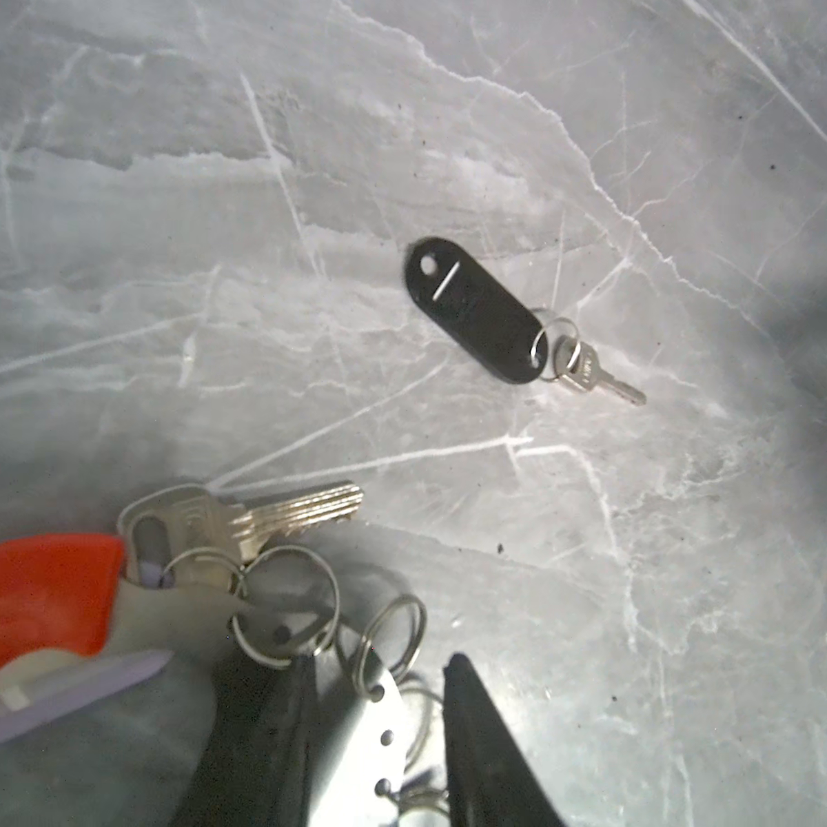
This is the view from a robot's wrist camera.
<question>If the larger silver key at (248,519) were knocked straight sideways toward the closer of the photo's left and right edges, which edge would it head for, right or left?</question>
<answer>left</answer>
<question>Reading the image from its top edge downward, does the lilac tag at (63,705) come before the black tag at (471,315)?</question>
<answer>no</answer>
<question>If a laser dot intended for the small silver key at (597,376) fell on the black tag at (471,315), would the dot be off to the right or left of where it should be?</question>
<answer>left</answer>
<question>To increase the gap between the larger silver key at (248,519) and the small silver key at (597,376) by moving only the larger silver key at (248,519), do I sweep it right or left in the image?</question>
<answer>left</answer>
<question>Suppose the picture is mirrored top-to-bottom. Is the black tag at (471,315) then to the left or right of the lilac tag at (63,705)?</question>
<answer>right</answer>
